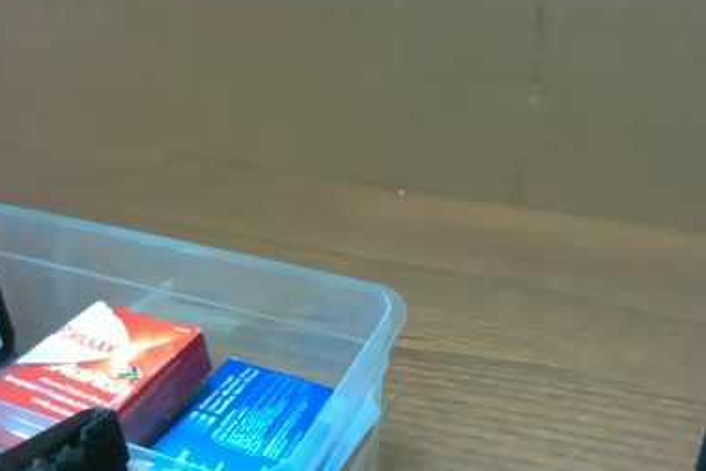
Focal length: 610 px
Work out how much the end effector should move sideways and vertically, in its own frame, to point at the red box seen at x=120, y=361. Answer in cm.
left by 13.3 cm, down by 10.5 cm
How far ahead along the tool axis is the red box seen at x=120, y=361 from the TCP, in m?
about 0.156 m
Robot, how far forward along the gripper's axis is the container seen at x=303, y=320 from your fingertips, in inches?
about 7.8 in
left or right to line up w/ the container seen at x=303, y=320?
left
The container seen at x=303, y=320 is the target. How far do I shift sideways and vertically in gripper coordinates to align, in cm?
left by 5.4 cm, down by 11.0 cm
